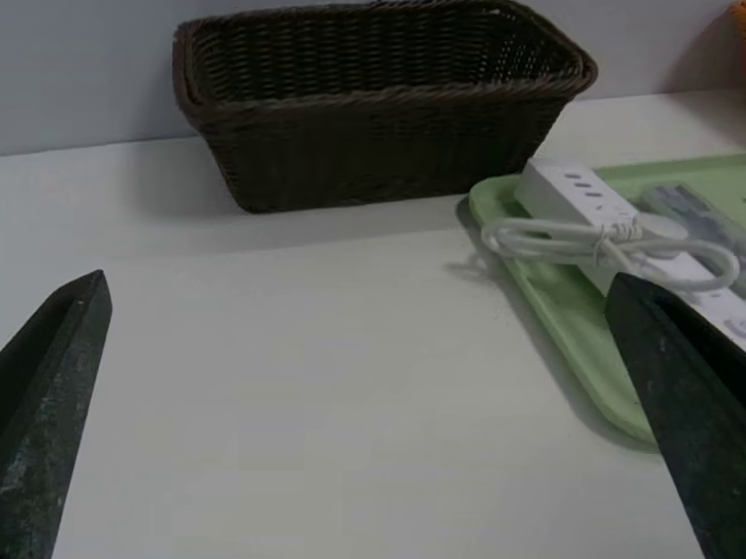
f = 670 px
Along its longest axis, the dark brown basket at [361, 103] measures twenty-seven centimetres.
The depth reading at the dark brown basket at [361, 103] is forty-three centimetres.
